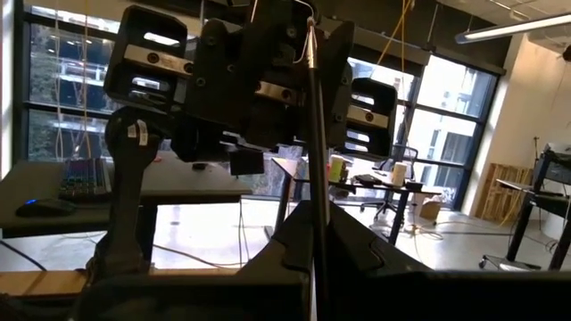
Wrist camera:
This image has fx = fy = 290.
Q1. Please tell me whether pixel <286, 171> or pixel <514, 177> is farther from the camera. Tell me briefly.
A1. It's pixel <514, 177>.

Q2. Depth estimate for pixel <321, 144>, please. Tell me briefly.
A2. Somewhere near 10 centimetres.

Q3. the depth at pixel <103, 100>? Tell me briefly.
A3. Estimated at 320 centimetres.

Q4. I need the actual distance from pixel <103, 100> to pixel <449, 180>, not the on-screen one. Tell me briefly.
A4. ~529 centimetres

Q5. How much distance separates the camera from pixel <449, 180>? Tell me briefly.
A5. 501 centimetres, roughly.

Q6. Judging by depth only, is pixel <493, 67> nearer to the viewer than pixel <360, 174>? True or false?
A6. False.

